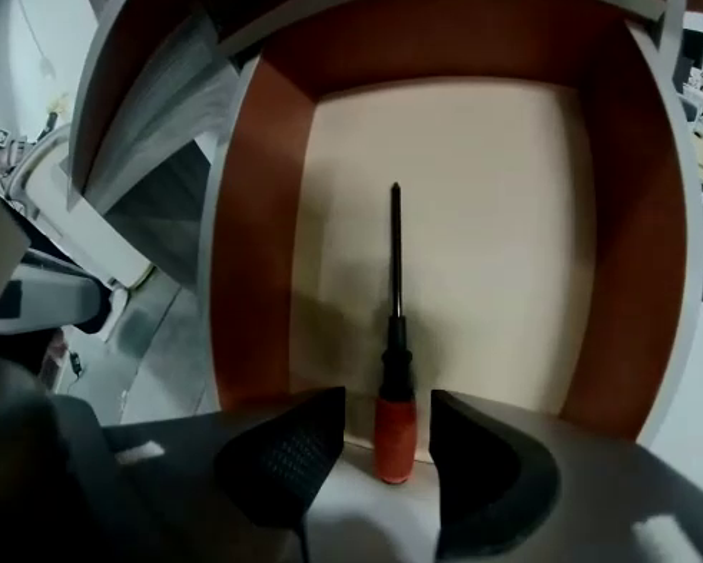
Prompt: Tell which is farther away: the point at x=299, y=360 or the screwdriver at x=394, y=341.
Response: the point at x=299, y=360

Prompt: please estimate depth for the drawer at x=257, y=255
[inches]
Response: 4.7 in

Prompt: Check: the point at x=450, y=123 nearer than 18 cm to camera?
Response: yes

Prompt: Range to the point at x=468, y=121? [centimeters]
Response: 8.1 cm

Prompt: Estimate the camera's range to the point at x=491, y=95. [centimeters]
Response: 7.4 cm

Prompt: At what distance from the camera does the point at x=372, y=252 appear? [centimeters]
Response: 10.9 cm

